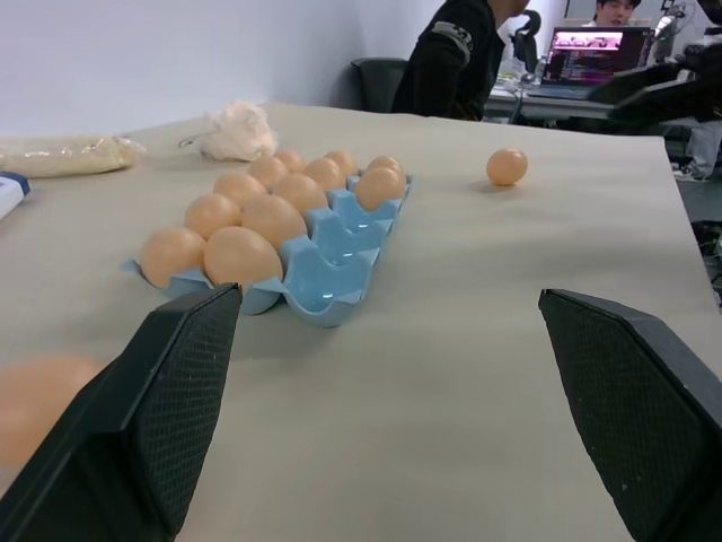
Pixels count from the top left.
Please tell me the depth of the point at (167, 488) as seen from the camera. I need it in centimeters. 6.5 centimeters or so.
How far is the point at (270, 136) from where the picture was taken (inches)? Close to 22.9 inches.
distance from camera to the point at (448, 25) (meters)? About 1.018 meters.
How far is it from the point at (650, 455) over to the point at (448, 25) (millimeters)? It comes to 1137 millimeters.
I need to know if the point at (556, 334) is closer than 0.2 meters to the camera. yes
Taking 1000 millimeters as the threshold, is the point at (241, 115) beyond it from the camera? no
